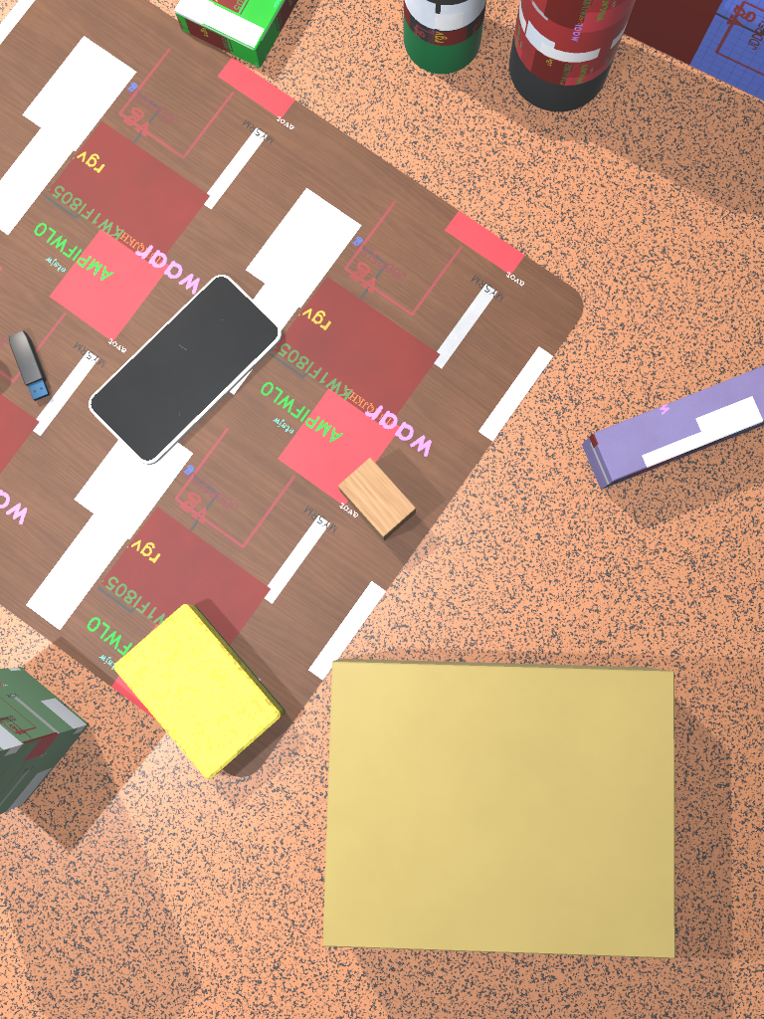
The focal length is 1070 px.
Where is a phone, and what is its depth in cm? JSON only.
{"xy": [185, 369], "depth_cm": 78.7}
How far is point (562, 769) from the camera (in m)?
0.680
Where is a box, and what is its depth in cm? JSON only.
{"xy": [500, 808], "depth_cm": 67.8}
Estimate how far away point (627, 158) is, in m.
0.808
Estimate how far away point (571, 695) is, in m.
0.685
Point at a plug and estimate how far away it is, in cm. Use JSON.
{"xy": [29, 364], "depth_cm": 78.7}
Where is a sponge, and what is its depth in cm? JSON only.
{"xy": [199, 690], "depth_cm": 73.7}
